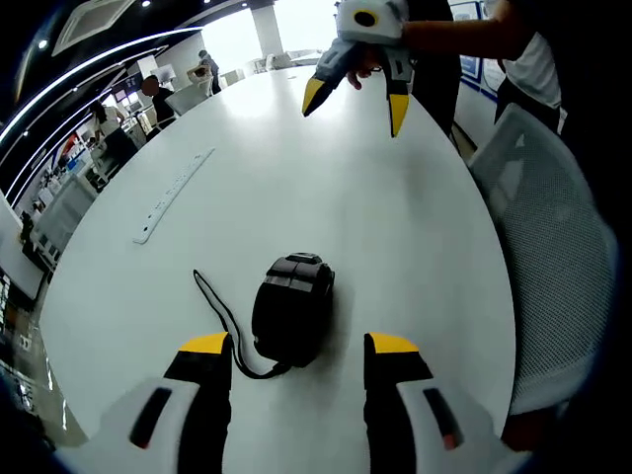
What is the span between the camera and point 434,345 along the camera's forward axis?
15.8cm

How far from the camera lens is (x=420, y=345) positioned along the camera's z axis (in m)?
0.162

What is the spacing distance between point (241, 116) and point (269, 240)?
567 millimetres

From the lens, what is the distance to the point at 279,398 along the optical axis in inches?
5.89

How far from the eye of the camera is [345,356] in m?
0.168

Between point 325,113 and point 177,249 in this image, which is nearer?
point 177,249

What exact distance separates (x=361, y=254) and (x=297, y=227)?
0.087 m

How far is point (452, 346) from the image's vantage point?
0.500 ft

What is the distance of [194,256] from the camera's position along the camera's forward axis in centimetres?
25.7

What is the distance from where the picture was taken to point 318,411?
0.140 metres

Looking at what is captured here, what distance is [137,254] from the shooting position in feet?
0.911

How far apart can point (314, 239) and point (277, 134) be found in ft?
1.051

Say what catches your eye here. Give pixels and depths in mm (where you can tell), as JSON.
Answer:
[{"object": "tape measure", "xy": [292, 307], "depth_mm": 121}, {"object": "mesh chair", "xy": [554, 268]}]

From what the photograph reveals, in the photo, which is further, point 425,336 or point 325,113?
point 325,113

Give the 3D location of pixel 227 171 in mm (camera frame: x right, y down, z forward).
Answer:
(-158, -137, 372)

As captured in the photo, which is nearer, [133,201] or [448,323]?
[448,323]

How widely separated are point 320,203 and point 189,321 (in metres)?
0.228

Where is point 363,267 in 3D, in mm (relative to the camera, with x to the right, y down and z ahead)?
(60, 28, 220)
